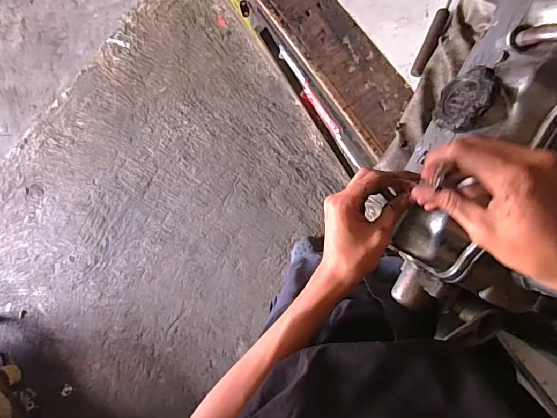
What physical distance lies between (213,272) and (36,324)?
29.15 inches

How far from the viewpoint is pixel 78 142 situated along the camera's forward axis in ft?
4.826

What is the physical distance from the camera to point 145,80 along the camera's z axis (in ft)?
4.725

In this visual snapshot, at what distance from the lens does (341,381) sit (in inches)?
13.94

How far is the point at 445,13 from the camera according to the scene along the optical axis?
663mm

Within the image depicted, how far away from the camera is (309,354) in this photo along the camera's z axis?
383 mm

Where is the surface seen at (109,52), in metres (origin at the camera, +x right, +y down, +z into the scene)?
(-0.618, -0.562, 1.446)

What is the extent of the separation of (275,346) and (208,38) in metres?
1.257

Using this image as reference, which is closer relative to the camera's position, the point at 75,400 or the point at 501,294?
the point at 501,294

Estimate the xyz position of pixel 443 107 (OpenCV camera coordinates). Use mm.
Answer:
(162, -100, 421)

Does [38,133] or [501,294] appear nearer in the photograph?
[501,294]

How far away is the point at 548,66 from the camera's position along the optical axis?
14.86 inches

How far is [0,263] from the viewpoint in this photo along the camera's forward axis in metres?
1.513

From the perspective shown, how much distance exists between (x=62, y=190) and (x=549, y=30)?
155.3 centimetres

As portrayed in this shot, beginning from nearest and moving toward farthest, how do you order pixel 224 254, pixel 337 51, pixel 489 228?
pixel 489 228 < pixel 337 51 < pixel 224 254

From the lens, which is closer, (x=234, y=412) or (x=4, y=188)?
(x=234, y=412)

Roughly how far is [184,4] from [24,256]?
1.123 metres

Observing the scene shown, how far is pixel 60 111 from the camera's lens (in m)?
1.476

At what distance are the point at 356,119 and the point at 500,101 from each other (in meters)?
0.326

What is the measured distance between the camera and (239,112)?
1.396 meters

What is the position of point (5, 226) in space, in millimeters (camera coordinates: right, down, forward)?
(-1087, 70, 1514)

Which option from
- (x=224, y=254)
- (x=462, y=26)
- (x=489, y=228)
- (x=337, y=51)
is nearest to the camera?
(x=489, y=228)

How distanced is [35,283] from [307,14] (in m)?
1.411
